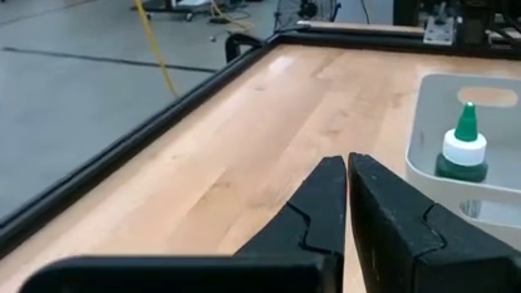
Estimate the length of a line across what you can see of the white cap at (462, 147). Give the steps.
True size ≈ 2.8 cm
Endpoints: (444, 145), (485, 151)
Size in the image = √((485 − 444)² + (151 − 145)²) = 41 px
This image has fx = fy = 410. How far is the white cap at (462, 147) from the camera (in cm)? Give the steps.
Distance from the camera = focal length × true size / size in the image = 410 × 2.8 / 41 = 28.0 cm
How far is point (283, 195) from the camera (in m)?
0.389
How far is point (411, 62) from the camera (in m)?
0.705
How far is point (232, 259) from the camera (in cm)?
3.5
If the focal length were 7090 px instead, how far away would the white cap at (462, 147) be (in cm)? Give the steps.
Distance from the camera = focal length × true size / size in the image = 7090 × 2.8 / 41 = 484.2 cm
